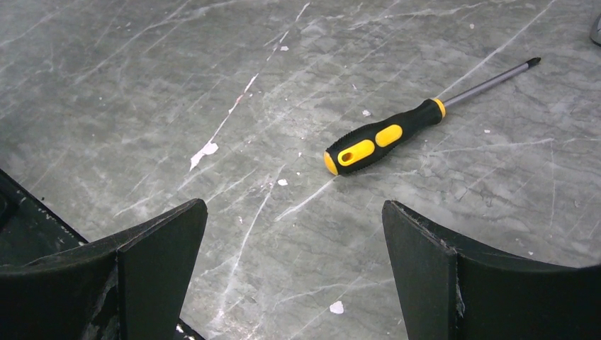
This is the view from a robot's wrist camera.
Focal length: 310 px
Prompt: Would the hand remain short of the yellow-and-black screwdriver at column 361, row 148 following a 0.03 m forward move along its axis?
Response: yes

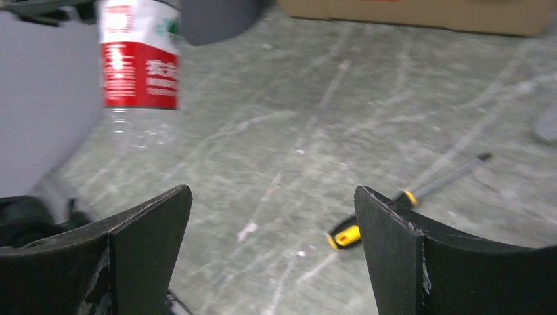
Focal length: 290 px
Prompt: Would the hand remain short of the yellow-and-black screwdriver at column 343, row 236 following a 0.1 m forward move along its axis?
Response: no

